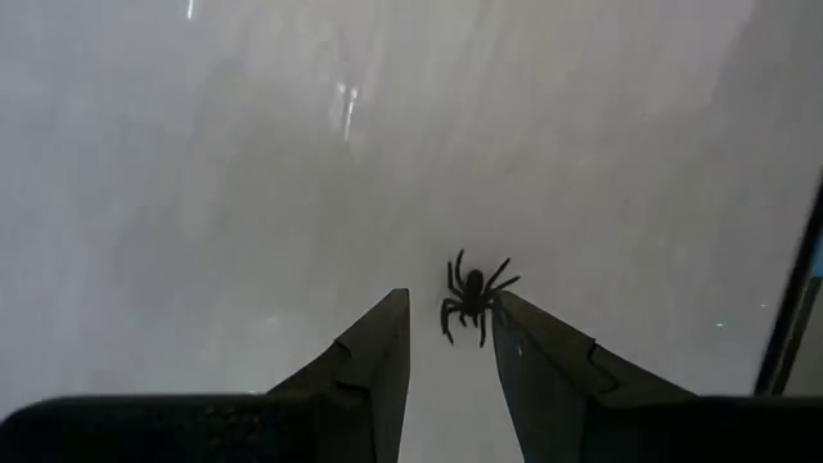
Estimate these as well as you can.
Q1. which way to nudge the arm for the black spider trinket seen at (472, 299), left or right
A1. It's right for the black spider trinket seen at (472, 299).

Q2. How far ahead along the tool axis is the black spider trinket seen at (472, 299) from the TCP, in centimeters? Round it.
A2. About 4cm, forward only.

